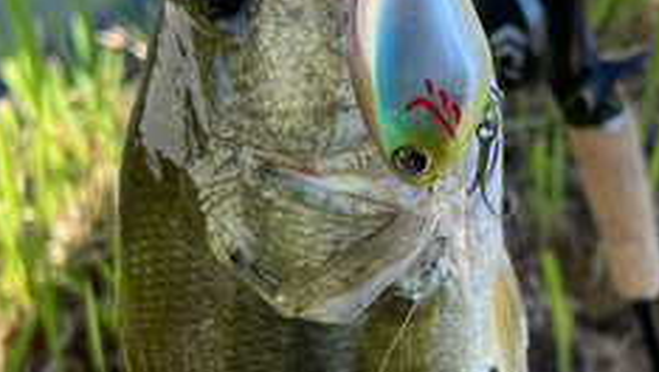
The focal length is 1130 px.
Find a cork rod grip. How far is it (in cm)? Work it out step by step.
Position in the image: (620, 204)
Edges: (601, 125), (646, 300)
Size in pixels = √((646 − 601)² + (300 − 125)²) = 181 px
Actual size ≈ 6.0 cm
Distance = focal length × actual size ÷ size in pixels = 1130 × 6.0 ÷ 181 = 37.5 cm
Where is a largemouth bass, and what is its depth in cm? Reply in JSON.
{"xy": [305, 249], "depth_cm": 25.1}
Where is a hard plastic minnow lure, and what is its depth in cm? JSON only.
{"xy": [418, 26], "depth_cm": 19.3}
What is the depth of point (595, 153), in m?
0.361
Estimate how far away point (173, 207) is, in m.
0.258
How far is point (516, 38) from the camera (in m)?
0.324
